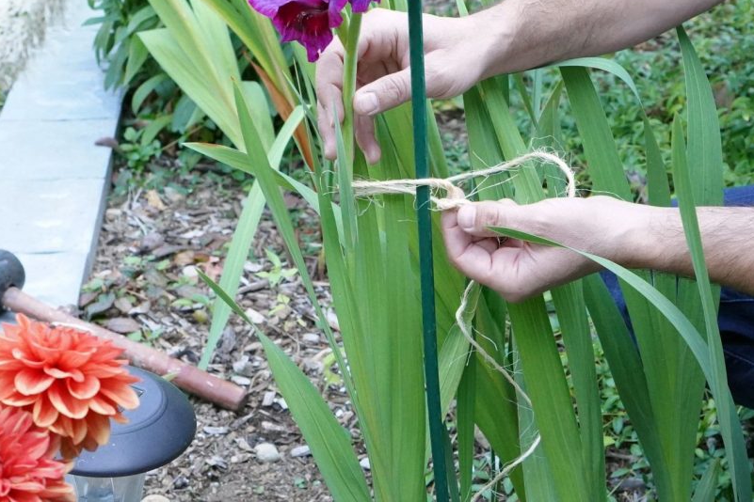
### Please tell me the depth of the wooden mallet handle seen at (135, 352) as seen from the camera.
About 1.62 meters.

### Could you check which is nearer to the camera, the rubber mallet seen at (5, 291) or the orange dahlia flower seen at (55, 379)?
The orange dahlia flower.

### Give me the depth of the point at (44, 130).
About 2.20 meters.

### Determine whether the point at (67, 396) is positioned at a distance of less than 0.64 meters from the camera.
Nope.

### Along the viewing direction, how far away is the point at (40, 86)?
About 2.36 meters.

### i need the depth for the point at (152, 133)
About 2.15 meters.

